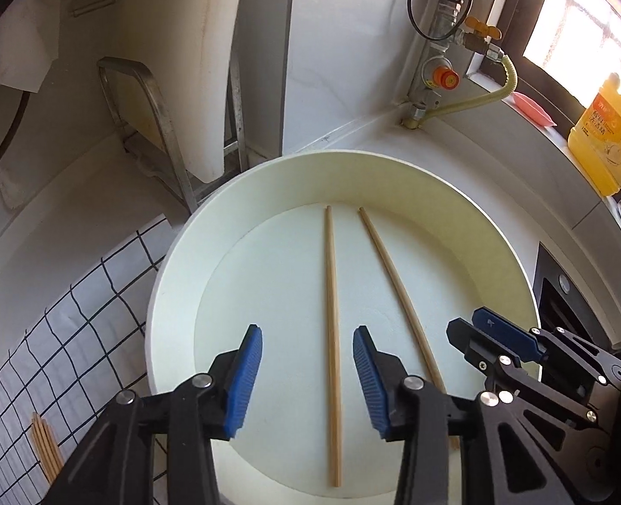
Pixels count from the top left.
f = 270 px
How far away from the viewer does the surface at (216,48) sit? Round it.

4 inches

Camera-wise, the surface at (111,137) or the surface at (214,423), which is closer?

the surface at (214,423)

Need depth of the surface at (315,422) from the camera. Round it.

6 inches

Which one is farther, camera-wise: the surface at (362,139) or the surface at (344,468)?

the surface at (362,139)

How much distance lies between the surface at (315,422) and the surface at (216,48), point to point? Round it.

9 inches

What's the 3D distance the surface at (344,468) to the surface at (456,414)? Round it.

5 inches

